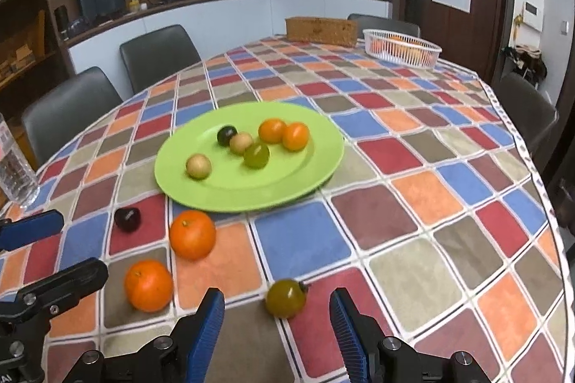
### Looking at the green tomato near (255, 157), how wide is it?
1.1 in.

### Which has more distance from the camera: the green tomato near (255, 157) or the orange fruit near (148, 282)?
The green tomato.

### The green plate near (234, 187) from the green tomato near (255, 157), distance?
1.5 in.

